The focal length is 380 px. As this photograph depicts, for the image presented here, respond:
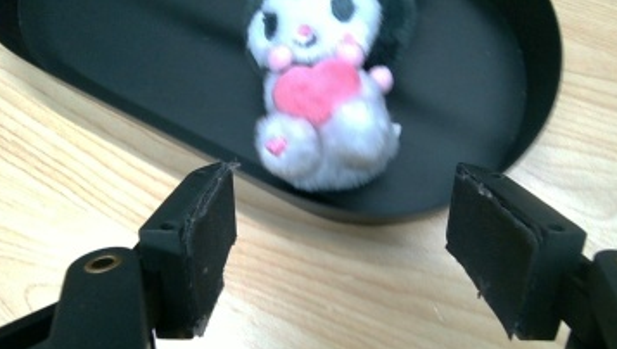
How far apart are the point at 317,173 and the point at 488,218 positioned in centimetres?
6.9

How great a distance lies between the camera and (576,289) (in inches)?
2.63

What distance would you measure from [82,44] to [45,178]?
0.08 meters

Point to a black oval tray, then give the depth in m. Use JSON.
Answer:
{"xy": [120, 47], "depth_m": 0.205}

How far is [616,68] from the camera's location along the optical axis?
0.595 feet

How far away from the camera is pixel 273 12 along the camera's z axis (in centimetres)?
15.2

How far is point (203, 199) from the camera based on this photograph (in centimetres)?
8.2

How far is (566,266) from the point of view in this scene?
69mm

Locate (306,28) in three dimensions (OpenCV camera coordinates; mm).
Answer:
(-1, -56, 145)

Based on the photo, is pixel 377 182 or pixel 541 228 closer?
pixel 541 228

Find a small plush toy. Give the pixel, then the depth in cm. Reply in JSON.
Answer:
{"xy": [322, 90], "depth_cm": 13.1}

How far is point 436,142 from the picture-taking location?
176 mm

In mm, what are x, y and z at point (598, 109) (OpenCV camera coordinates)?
(139, -31, 176)

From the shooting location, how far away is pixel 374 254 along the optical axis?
0.546 ft

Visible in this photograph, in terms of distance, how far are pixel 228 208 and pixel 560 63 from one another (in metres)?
0.14

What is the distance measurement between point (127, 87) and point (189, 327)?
0.16 meters

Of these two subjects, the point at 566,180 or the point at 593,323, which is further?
the point at 566,180

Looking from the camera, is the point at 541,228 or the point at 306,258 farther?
the point at 306,258

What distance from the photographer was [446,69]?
186 mm
